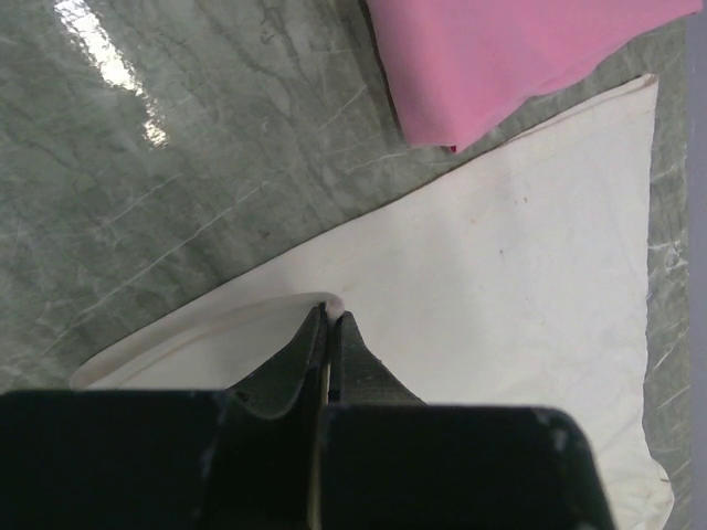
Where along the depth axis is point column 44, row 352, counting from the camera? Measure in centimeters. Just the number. 16.1
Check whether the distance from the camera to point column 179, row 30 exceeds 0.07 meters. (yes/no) Yes.
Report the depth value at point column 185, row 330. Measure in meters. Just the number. 0.184
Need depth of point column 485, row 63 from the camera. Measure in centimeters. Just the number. 17.8
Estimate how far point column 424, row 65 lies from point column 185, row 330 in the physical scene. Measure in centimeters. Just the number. 14.5
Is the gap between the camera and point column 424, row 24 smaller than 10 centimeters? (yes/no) No.
